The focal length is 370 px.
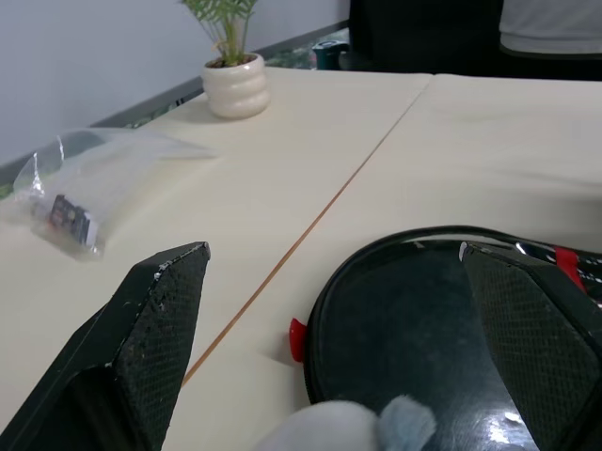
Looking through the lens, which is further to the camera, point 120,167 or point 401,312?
point 120,167

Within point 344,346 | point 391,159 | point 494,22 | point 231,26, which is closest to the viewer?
point 344,346

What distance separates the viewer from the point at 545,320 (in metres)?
0.068

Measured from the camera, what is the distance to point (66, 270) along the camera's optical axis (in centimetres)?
32.6

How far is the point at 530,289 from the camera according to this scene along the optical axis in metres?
0.072

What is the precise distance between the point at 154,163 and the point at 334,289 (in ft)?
1.060

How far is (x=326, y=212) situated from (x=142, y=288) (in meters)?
0.282

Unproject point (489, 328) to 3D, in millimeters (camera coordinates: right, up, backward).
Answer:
(45, -24, -87)

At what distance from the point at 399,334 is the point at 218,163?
0.313 metres

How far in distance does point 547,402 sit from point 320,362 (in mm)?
157

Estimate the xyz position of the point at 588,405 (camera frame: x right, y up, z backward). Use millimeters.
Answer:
(46, -28, -58)

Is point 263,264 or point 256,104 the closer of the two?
point 263,264

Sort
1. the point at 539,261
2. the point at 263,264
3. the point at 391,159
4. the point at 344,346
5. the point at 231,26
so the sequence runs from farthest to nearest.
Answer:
the point at 231,26, the point at 391,159, the point at 263,264, the point at 344,346, the point at 539,261

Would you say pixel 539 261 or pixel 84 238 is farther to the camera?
pixel 84 238

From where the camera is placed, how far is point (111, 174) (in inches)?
15.80

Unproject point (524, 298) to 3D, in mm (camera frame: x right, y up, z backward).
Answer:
(45, -14, -74)

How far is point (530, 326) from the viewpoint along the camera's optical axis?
0.072 m

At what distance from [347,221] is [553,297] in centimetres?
26.4

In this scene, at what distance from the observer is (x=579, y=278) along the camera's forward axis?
23.2 cm

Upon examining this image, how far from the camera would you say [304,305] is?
25.7 centimetres

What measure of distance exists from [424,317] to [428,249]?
6.1 cm

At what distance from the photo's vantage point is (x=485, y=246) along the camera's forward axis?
9.1cm

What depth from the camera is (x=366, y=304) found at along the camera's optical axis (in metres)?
0.240
